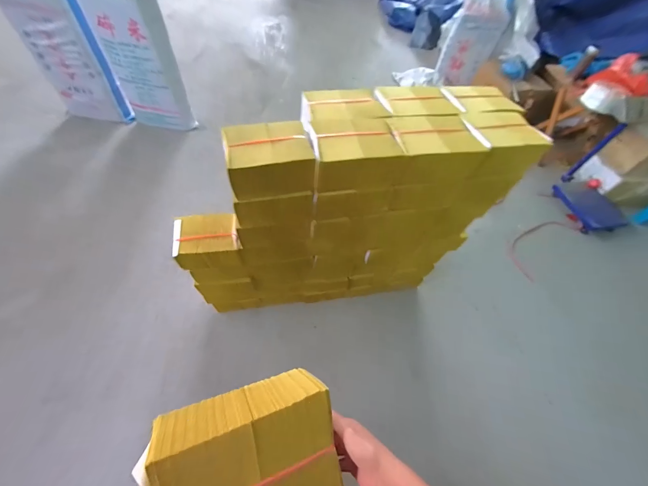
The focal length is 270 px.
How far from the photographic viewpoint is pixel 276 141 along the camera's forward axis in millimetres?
680

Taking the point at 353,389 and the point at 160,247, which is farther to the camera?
the point at 160,247

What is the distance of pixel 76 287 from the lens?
128.0 cm

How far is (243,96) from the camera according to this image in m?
2.400

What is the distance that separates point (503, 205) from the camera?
6.167 ft

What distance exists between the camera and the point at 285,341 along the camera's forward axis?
4.431 ft

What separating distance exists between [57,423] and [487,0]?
349.5 centimetres

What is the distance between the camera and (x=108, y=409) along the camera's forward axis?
1.099m

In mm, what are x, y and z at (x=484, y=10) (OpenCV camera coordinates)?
(1220, -1768, 2084)

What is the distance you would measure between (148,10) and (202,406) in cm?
205.7

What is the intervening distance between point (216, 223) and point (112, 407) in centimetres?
88.2

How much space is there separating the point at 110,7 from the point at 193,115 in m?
0.702

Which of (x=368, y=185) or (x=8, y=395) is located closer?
(x=368, y=185)

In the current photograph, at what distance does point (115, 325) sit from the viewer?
4.186 feet

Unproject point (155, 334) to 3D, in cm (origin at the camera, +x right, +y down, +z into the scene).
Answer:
(-78.8, 42.6, 127.7)

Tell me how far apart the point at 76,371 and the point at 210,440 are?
4.131 feet

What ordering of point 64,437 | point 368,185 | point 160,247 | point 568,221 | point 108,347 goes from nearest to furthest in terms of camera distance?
point 368,185
point 64,437
point 108,347
point 160,247
point 568,221

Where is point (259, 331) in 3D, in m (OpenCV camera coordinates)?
(-0.314, 0.433, 1.336)

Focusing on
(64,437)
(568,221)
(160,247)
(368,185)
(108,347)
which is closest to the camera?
(368,185)

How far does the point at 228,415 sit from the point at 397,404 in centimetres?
106.7

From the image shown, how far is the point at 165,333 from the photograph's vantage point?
4.192ft

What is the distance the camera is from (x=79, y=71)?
1.820m

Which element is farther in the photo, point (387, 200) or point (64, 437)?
point (64, 437)
